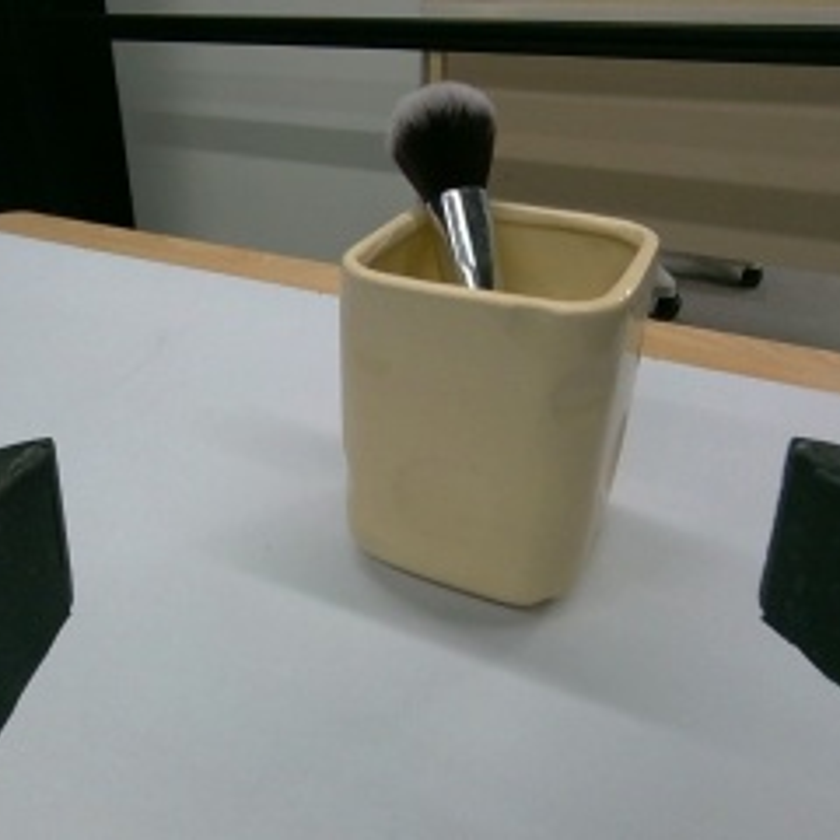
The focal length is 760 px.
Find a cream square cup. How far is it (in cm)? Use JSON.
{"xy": [488, 376], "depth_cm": 20.1}
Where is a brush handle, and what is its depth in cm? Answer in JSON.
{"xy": [460, 211], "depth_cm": 24.4}
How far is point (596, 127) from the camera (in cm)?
133.0
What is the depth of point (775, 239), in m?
1.287
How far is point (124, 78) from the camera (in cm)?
175.3
